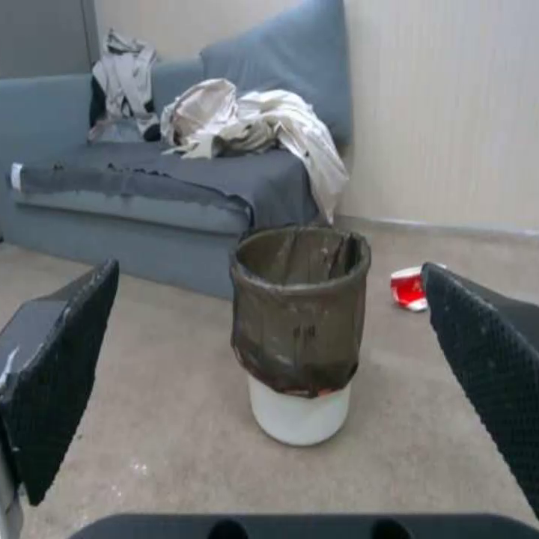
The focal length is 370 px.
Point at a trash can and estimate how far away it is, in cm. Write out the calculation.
Pixel: (304, 360)
Endpoints: (233, 328), (361, 341)
Span in the image = √((361 - 233)² + (341 - 328)²) = 129 px
True span ≈ 21.8 cm
Depth = focal length · true span / span in the image = 370 · 21.8 / 129 = 62.5 cm
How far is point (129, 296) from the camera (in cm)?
119.6
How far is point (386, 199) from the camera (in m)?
1.52
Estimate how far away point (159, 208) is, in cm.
113.7
